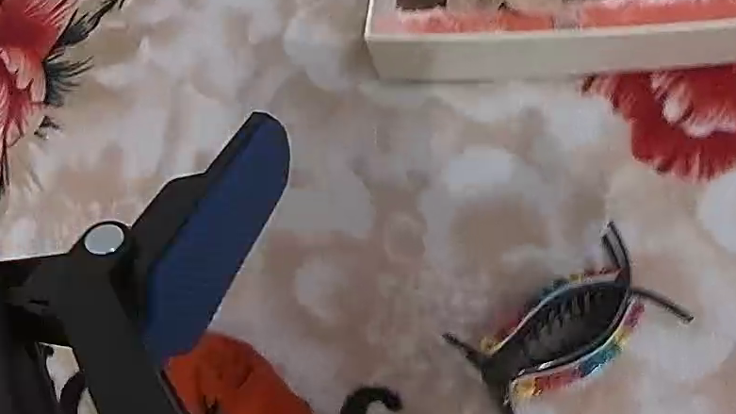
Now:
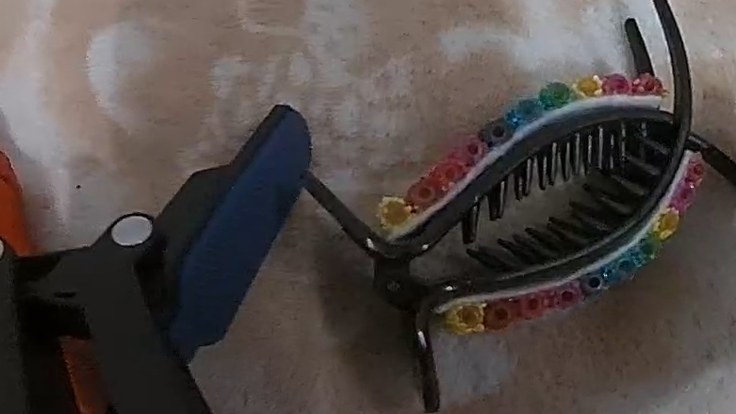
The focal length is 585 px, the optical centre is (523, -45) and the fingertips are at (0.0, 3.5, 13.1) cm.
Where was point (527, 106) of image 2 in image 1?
[545, 289]
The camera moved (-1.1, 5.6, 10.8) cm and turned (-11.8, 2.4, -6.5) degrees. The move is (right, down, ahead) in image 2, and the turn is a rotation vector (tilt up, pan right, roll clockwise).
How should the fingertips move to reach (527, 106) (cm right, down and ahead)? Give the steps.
In image 1: (545, 289)
Lens distortion: too large to triangulate
Estimated depth ~ 10.2 cm
Right of the camera = (x - centre x) * depth / focal length = (527 - 523) * 10.2 / 585 = 0.1 cm
Down from the camera = (y - centre y) * depth / focal length = (106 - (-45)) * 10.2 / 585 = 2.6 cm
From the fingertips = (right, down, depth) - fingertips = (0.1, 2.6, 10.2) - (0.0, 3.5, 13.1) = (0.1, -0.9, -2.9) cm
Would the fingertips close on that exact spot? maybe
